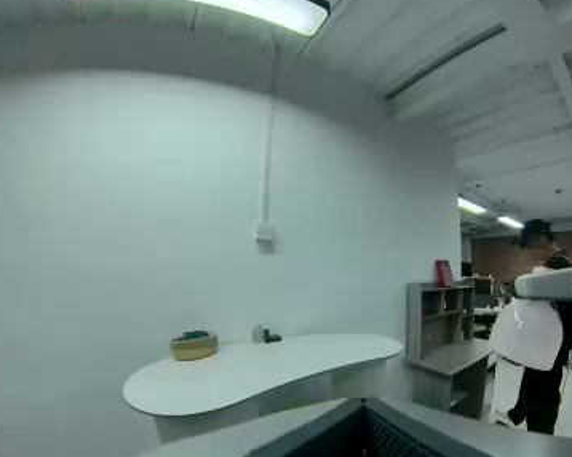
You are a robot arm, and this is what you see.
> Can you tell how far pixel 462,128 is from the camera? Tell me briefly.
The distance between the lens and pixel 462,128 is 80.9 inches.
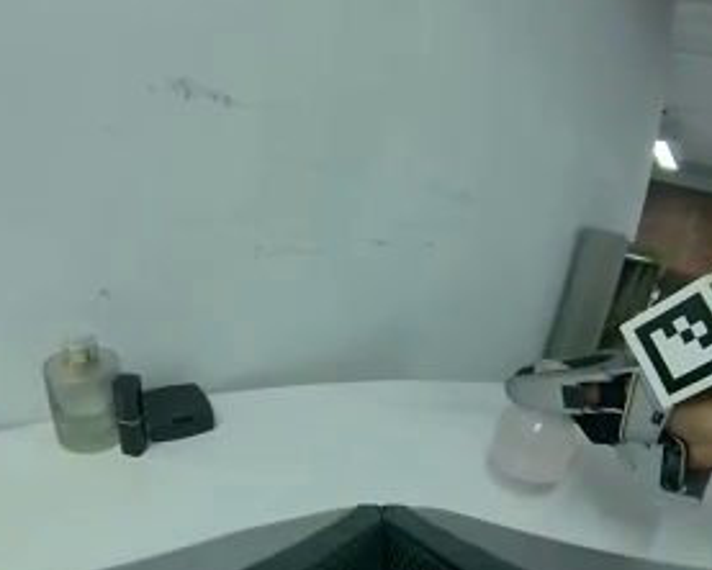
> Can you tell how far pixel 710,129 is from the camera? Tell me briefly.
The distance between the lens and pixel 710,129 is 118.7 inches.
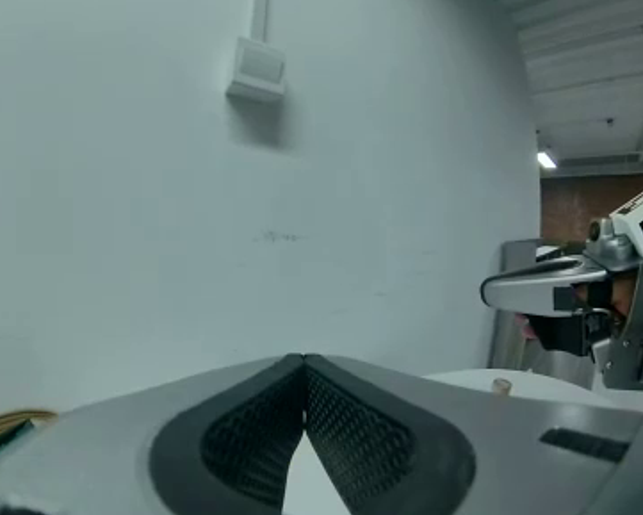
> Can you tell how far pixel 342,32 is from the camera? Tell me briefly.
The distance between the lens and pixel 342,32 is 18.4 inches.
